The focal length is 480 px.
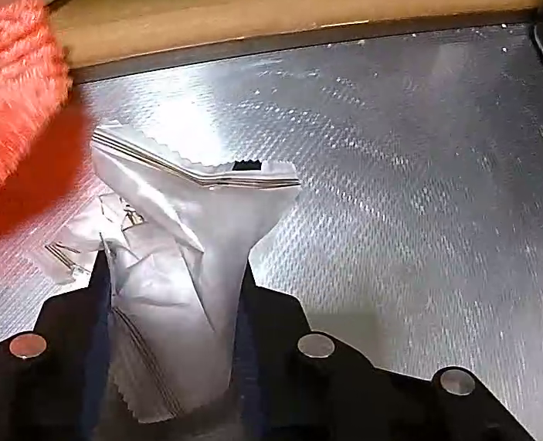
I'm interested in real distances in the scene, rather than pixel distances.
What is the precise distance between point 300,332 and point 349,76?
0.354ft

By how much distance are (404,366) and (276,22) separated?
12.6 cm

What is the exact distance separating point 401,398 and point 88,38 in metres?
0.16

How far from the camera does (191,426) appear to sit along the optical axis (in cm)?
12.3

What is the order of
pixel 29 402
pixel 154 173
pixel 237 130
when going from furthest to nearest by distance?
pixel 237 130 → pixel 154 173 → pixel 29 402

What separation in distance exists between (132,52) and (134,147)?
73 mm

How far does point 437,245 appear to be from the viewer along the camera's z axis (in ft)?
0.48

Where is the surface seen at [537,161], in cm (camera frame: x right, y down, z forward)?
(10.3, -1.7, 16.0)

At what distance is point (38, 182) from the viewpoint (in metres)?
0.14

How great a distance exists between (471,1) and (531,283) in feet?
0.38

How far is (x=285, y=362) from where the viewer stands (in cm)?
8.3

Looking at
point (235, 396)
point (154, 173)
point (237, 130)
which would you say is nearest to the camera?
point (154, 173)

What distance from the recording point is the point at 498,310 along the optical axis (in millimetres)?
140

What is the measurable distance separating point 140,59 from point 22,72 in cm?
5.4

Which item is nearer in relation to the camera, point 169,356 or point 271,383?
point 271,383

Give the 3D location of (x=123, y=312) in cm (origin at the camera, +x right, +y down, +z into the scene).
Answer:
(-3.3, 2.2, 10.5)

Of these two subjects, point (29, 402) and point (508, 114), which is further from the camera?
point (508, 114)

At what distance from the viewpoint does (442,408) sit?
70mm

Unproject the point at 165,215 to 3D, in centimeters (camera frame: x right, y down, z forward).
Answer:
(-2.3, -0.1, 10.0)

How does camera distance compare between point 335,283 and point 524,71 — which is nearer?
point 335,283

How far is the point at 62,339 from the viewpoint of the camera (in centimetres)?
8.0

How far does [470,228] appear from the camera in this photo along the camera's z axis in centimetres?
15.0

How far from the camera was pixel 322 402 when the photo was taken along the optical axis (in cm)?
7.4
